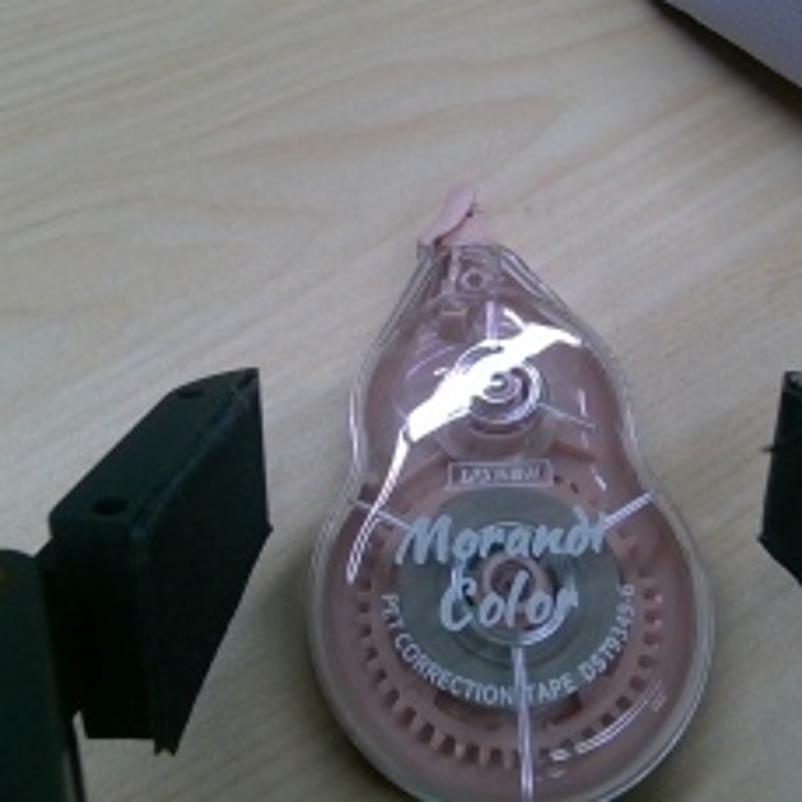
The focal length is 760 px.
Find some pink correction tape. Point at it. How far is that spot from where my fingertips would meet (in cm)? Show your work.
Where the fingertips would meet: at (516, 432), depth ≈ 11.4 cm
Pink correction tape: at (509, 600), depth ≈ 9.4 cm
Ahead = object depth − fingertip depth = 9.4 − 11.4 = -2.0 cm
Right of the fingertips ≈ -0.3 cm
Down from the fingertips ≈ 1.9 cm
Straight-line distance = √(ahead² + right² + down²) = √((-2.0)² + (-0.3)² + 1.9²) = 2.8 cm
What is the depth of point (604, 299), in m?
0.14
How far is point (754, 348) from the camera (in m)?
0.13
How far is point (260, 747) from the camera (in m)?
0.10
